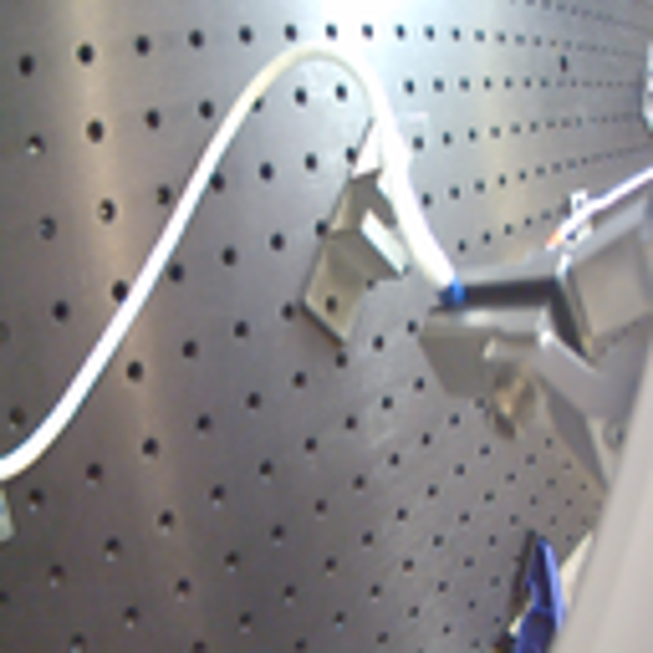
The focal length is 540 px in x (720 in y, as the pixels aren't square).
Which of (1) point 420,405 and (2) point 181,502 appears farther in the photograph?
(1) point 420,405

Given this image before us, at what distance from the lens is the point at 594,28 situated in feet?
1.395

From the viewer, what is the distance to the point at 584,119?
407mm

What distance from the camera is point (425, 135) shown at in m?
0.294

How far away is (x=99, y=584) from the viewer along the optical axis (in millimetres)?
193

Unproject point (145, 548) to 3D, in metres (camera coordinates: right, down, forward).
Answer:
(-0.076, 0.067, 0.205)

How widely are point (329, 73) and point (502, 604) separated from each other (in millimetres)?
286

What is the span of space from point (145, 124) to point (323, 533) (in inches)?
6.46

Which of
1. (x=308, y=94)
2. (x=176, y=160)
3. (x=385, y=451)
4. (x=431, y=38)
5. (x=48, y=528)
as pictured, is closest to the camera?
(x=48, y=528)

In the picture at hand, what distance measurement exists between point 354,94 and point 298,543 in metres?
0.170

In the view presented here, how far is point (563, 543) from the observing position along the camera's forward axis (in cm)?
39.6

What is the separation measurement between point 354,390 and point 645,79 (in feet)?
1.535

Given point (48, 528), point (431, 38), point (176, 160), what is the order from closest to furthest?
point (48, 528) < point (176, 160) < point (431, 38)

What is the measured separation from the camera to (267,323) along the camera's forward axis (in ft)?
0.779

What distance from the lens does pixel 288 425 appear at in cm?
24.4

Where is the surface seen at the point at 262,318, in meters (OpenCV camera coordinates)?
(-0.030, -0.004, 0.236)

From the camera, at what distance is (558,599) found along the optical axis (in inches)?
12.96

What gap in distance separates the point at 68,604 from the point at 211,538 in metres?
0.066

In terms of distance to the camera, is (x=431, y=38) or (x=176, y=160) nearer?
(x=176, y=160)

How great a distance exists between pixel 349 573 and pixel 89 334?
157 mm

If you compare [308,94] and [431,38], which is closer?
[308,94]

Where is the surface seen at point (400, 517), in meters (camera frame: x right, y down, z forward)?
(0.039, 0.079, 0.293)

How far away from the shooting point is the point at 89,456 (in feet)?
0.629
